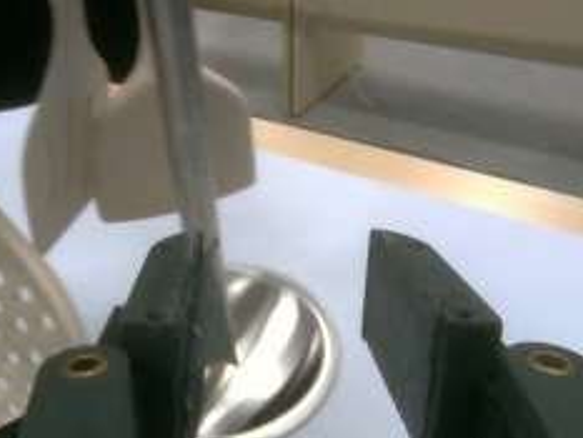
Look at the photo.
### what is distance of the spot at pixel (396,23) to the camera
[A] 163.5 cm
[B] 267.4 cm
[A]

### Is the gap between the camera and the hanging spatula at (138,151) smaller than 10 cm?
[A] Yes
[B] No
[B]

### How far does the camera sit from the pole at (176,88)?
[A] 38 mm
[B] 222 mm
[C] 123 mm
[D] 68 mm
[B]

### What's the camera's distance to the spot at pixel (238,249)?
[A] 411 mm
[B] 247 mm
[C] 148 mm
[A]

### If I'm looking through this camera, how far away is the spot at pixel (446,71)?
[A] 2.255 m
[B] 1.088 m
[A]

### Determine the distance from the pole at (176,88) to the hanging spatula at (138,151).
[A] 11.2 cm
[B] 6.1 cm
[B]

